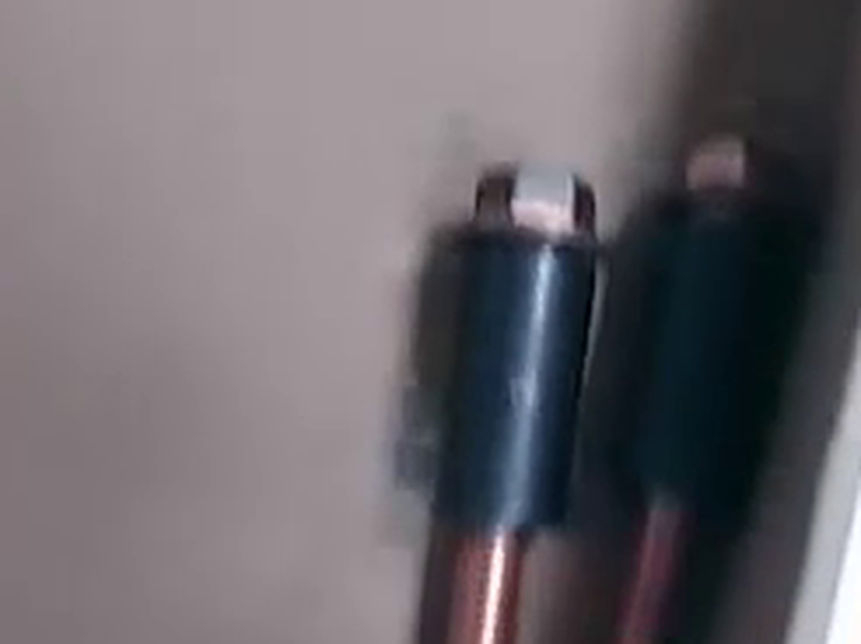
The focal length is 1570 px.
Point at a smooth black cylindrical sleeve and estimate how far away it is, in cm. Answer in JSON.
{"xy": [526, 288], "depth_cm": 19.7}
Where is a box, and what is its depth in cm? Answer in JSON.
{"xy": [5, 89], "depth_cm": 22.1}
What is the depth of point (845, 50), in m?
0.21
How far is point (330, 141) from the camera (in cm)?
21.8
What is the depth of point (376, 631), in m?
0.21
